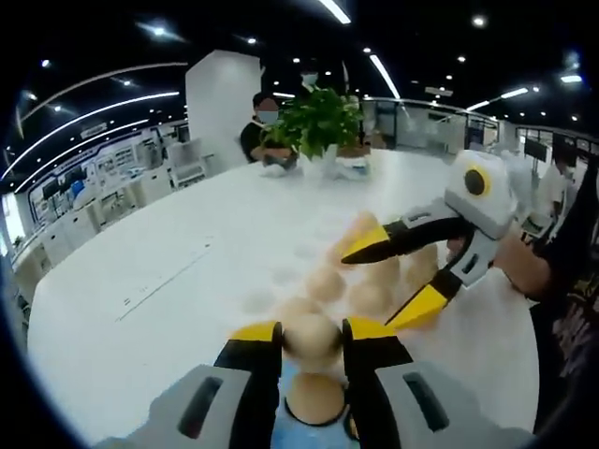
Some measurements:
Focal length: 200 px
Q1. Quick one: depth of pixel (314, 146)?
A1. It's roughly 617 mm from the lens.

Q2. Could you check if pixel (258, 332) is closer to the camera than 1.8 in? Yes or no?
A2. no

